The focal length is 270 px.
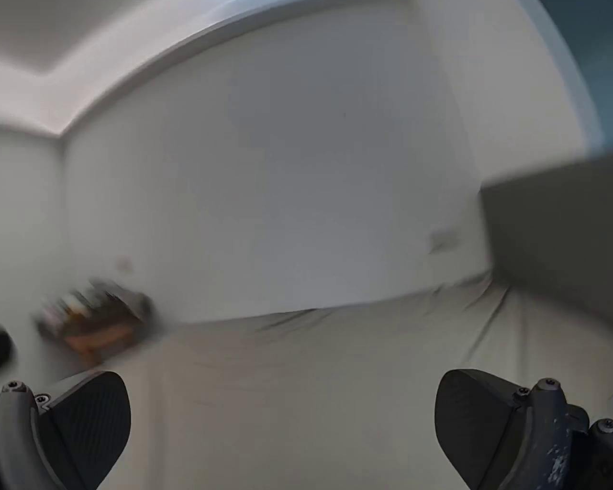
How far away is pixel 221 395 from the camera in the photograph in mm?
744

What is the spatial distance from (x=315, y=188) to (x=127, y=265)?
1.57m

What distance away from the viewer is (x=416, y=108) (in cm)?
130.5

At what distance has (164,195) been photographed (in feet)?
5.51

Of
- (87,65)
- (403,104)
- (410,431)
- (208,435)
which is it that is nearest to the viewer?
(410,431)

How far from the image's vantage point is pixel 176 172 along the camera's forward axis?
5.385 ft

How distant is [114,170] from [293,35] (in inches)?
66.53

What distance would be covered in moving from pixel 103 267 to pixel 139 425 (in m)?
1.87

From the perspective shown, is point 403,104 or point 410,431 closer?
point 410,431

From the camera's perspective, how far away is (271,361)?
940mm

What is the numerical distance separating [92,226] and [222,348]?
1794 mm

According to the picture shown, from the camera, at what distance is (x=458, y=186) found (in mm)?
1303

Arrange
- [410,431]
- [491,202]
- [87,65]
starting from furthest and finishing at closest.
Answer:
[87,65]
[491,202]
[410,431]

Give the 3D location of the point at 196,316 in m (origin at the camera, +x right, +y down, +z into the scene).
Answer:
(-0.750, 0.494, 1.727)

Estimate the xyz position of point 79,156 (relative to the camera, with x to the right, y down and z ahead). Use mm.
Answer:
(-2136, -837, 1876)

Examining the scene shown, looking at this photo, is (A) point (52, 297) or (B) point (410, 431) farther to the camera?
(A) point (52, 297)

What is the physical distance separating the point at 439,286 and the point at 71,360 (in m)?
2.84

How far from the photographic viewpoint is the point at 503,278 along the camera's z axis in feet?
3.71

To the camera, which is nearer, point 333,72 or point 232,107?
point 333,72

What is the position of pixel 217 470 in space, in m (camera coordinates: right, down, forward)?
(-0.176, 0.481, 0.426)

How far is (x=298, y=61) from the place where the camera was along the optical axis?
1.40 metres

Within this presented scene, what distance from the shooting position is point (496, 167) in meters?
1.12

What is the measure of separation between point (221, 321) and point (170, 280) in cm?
51.2
